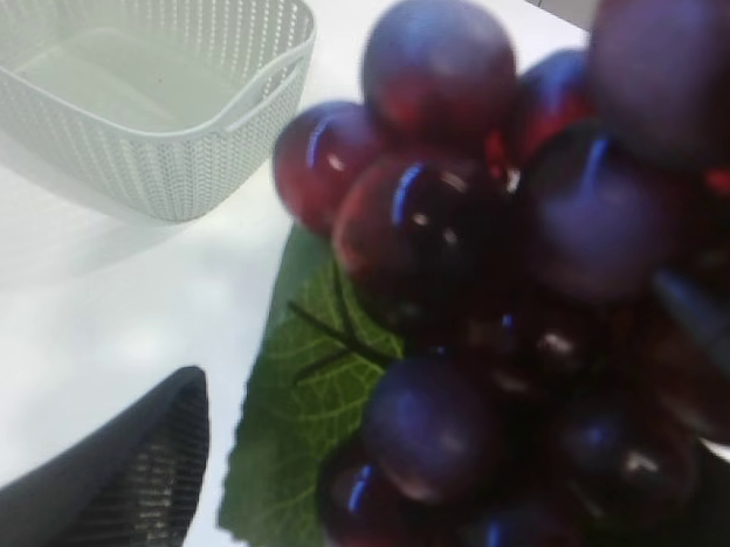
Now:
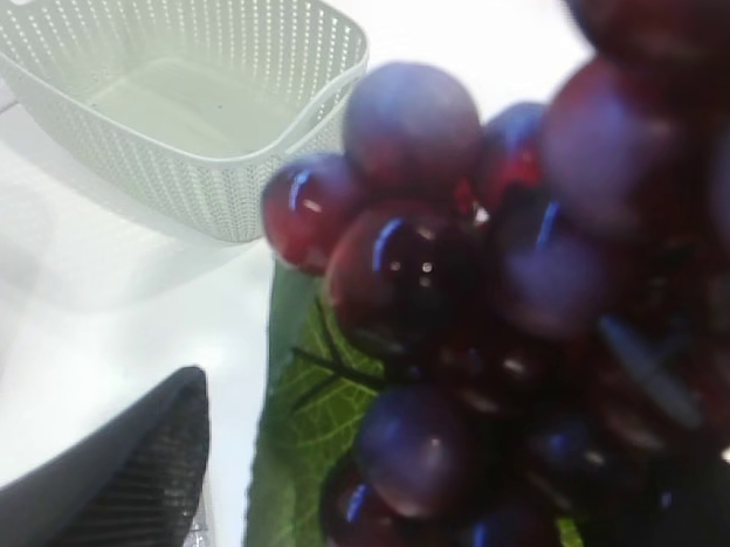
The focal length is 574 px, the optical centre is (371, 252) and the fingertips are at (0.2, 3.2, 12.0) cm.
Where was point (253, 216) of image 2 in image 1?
[190, 195]
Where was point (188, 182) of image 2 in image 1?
[121, 157]
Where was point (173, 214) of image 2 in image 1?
[105, 190]
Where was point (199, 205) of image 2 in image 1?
[132, 180]
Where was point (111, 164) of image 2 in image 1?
[38, 135]
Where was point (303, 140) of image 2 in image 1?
[245, 118]
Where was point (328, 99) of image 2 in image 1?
[272, 77]
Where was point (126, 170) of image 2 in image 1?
[54, 141]
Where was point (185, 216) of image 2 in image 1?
[117, 192]
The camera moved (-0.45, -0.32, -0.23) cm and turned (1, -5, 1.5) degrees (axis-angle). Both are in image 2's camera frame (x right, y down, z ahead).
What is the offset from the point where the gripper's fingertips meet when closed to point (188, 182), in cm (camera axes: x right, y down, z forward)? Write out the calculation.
Same point in image 1: (121, 157)
Lens distortion: small, but the shift is too small to rely on once the turn is undone
Depth by eye ≈ 30.0 cm
Right of the camera = (x - centre x) * depth / focal length = (188 - 371) * 30.0 / 574 = -9.6 cm
Down from the camera = (y - centre y) * depth / focal length = (182 - 252) * 30.0 / 574 = -3.7 cm
Offset = (right, down, depth) - fingertips = (-9.6, -3.7, 30.0) - (0.2, 3.2, 12.0) = (-9.8, -6.9, 18.0) cm
Between the fingers? no
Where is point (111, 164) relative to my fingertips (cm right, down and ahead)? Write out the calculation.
Same point in image 1: (38, 135)
Lens distortion: small, but the shift is too small to rely on once the turn is undone
Depth by eye ≈ 32.9 cm
Right of the camera ≈ -14.7 cm
Down from the camera ≈ -5.0 cm
Offset = (right, down, depth) - fingertips = (-14.7, -5.0, 32.9) - (0.2, 3.2, 12.0) = (-14.9, -8.2, 20.9) cm
Between the fingers? no
